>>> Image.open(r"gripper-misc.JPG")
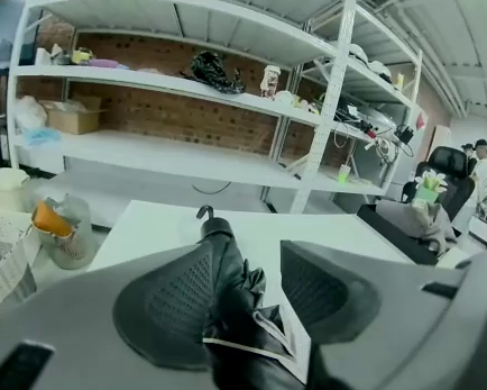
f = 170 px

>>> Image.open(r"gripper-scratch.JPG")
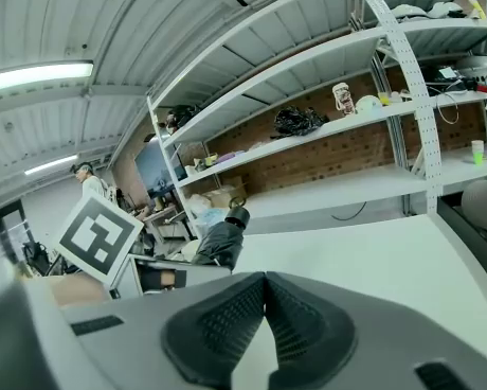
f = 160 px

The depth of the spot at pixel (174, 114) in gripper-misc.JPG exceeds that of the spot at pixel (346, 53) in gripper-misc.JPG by 521 millimetres.
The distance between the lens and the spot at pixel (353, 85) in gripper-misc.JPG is 1109 millimetres.
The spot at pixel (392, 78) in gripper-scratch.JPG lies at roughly 767 millimetres from the camera.
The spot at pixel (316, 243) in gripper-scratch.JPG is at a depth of 289 millimetres.
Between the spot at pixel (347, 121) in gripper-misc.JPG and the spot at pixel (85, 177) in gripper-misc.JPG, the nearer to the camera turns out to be the spot at pixel (347, 121) in gripper-misc.JPG.
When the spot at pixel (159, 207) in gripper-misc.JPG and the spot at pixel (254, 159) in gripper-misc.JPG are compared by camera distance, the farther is the spot at pixel (254, 159) in gripper-misc.JPG.
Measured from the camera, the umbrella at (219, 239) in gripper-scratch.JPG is 229 millimetres away.
